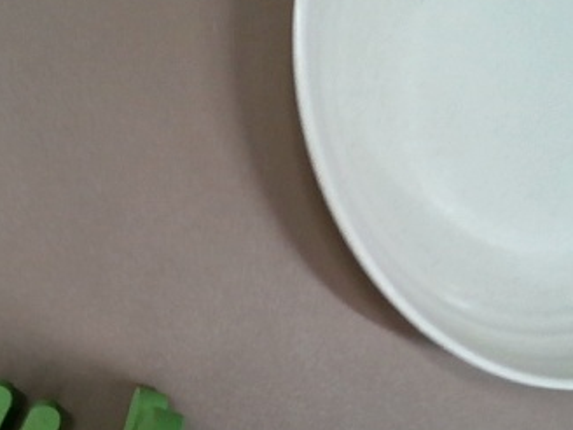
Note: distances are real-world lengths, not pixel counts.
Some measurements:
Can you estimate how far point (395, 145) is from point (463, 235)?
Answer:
37 millimetres.
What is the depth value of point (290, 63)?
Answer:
207 millimetres.
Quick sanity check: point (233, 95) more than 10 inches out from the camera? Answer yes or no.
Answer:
No.
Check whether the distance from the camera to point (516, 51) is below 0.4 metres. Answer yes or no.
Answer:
Yes.
